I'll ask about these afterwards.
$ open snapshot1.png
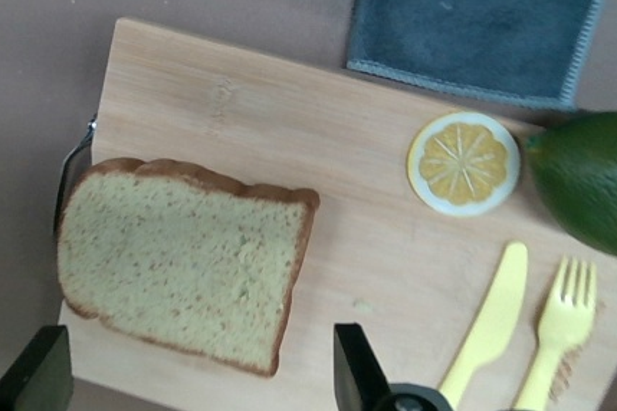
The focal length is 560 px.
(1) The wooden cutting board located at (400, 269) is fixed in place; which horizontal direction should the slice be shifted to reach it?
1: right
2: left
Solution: 1
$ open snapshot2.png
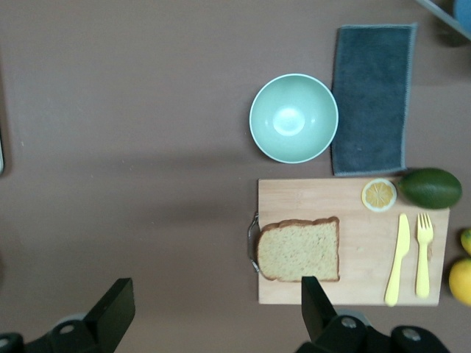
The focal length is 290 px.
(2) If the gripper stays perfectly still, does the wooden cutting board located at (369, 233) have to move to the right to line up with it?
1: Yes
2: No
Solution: 2
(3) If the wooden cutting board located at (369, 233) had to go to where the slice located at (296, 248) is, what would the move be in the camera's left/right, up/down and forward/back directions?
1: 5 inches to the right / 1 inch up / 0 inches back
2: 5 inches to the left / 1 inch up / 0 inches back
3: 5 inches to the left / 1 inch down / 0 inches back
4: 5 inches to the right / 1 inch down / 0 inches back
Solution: 3
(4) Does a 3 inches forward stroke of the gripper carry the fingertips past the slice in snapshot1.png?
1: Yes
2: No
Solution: 2
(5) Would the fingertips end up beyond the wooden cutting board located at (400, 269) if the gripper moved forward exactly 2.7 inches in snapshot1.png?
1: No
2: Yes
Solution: 1
